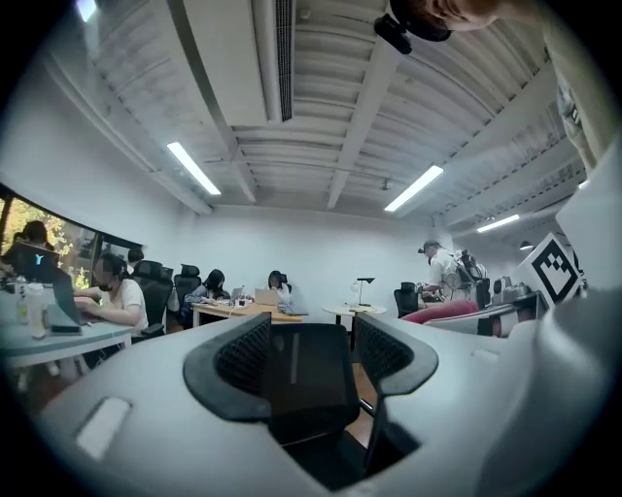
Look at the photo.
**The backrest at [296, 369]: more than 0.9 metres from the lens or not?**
Nope

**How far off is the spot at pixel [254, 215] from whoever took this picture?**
2.96 metres

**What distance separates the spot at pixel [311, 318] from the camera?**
2.60 metres

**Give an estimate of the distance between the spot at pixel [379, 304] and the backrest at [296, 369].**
2.82 metres

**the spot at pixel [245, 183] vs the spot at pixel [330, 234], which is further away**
The spot at pixel [330, 234]

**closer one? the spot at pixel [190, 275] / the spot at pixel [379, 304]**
The spot at pixel [190, 275]

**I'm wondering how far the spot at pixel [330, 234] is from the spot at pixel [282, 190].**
1.40 metres

